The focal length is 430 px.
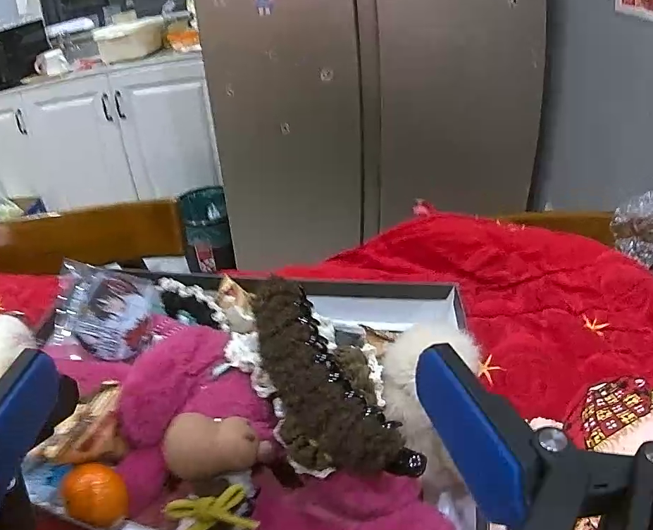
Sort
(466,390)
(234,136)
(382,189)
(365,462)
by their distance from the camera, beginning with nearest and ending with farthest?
(466,390), (365,462), (234,136), (382,189)

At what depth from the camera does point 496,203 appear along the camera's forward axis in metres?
1.20

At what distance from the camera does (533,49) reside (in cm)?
93.0

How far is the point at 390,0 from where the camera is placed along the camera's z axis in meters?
0.87

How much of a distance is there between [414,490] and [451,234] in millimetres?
241

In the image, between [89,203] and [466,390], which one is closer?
[466,390]

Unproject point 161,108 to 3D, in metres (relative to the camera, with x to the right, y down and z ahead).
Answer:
(-0.589, -0.573, 1.421)

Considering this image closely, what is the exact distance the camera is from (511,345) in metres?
0.31

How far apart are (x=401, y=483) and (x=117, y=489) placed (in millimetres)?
143

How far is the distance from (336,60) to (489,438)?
1.03 meters

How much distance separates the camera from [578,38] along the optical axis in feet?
2.73

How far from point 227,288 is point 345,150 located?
0.89 meters

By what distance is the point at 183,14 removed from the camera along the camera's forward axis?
1448 millimetres

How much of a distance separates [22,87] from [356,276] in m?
1.70

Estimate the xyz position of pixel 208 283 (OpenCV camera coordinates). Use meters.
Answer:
(-0.092, 0.015, 0.333)

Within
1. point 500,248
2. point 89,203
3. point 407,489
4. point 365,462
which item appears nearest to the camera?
point 365,462

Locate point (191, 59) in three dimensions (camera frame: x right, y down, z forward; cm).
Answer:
(-45.0, -71.3, 132.6)

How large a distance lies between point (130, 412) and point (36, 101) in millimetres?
1715

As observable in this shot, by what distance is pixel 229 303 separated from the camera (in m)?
0.29

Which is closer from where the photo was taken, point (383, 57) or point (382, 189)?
point (383, 57)

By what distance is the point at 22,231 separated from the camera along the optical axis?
1.635ft

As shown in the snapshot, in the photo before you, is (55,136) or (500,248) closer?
(500,248)

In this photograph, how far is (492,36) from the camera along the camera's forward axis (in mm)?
914
